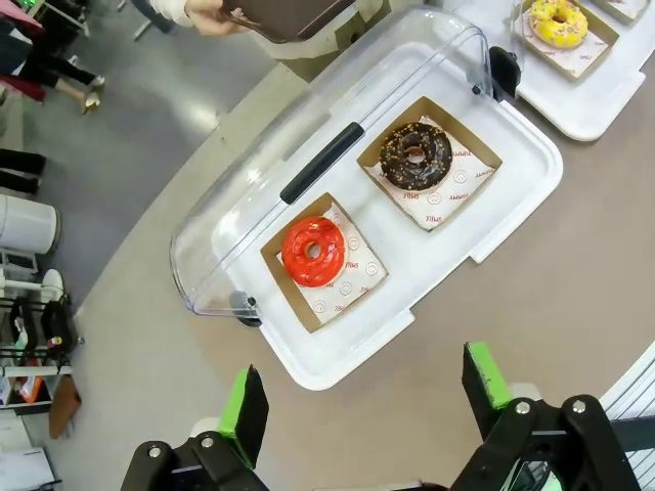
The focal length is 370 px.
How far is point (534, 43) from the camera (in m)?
0.409
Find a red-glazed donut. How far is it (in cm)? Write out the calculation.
Pixel: (312, 232)
Endpoints: (310, 217), (316, 286)
Span in pixels = sqrt((316 - 310)**2 + (286 - 217)**2) = 69 px
Actual span ~ 9.2 cm
Depth = focal length * actual span / span in pixels = 370 * 9.2 / 69 = 49.3 cm
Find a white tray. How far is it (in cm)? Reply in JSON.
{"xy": [420, 258], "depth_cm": 45.7}
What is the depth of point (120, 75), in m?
2.460
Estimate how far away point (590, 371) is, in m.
0.359
